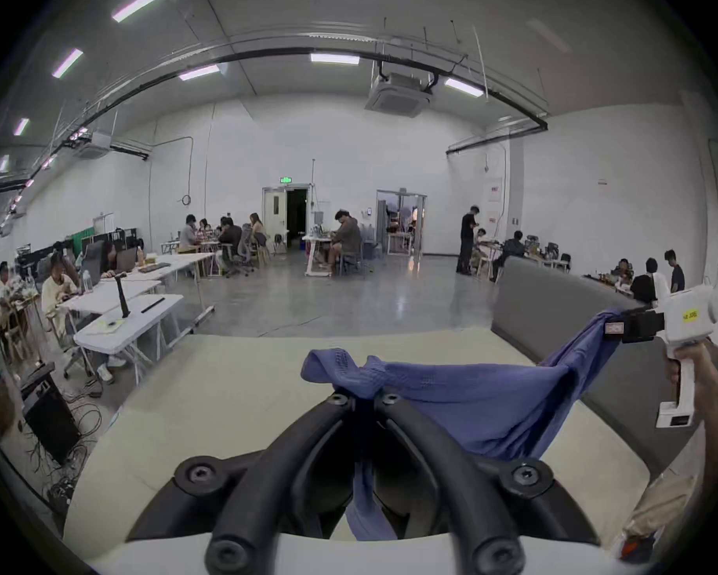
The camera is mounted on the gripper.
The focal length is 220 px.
Depth reading at point (489, 142)?
=> about 453 centimetres
Tell me which of point (356, 230) and point (457, 101) sits nearer to the lens.
=> point (356, 230)
How far is point (478, 121) away from point (368, 298)?
=> about 785 centimetres
What depth would a depth sensor at the camera report for point (410, 162)?
=> about 636 centimetres
